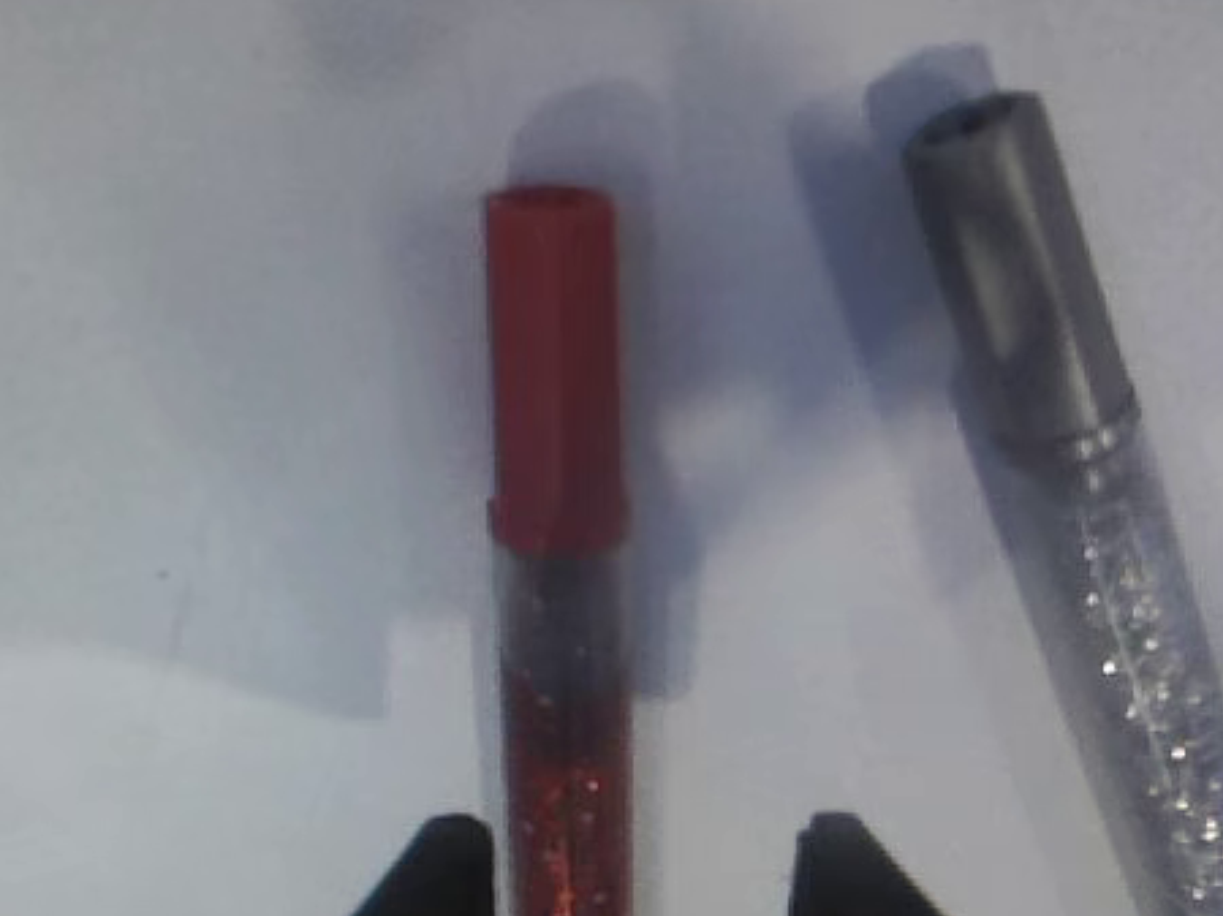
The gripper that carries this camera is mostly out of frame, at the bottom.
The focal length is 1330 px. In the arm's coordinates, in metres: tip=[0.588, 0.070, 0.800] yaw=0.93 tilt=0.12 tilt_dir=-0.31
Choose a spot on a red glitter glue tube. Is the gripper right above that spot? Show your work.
Red glitter glue tube: at (561, 716)
Going straight down, the gripper lands at: (634, 755)
Offset right in the image ~ -0.007 m
Offset up in the image ~ 0.006 m
Image right, in the arm's axes = (cos(yaw), sin(yaw)) = (cos(0.93), sin(0.93)) = (0.598, 0.802)
Image up, in the arm's axes = (-sin(yaw), cos(yaw)) = (-0.802, 0.598)
Move = offset right * image right + offset up * image up = -0.007 * (0.598, 0.802) + 0.006 * (-0.802, 0.598) = (-0.009, -0.002) m
New position = tip + move = (0.588, 0.070) + (-0.009, -0.002) = (0.579, 0.068) m
Distance to move = sqrt((-0.009)**2 + (-0.002)**2) = 0.009 m
Lined up (within 0.02 m)? 0.009 < 0.02, so yes
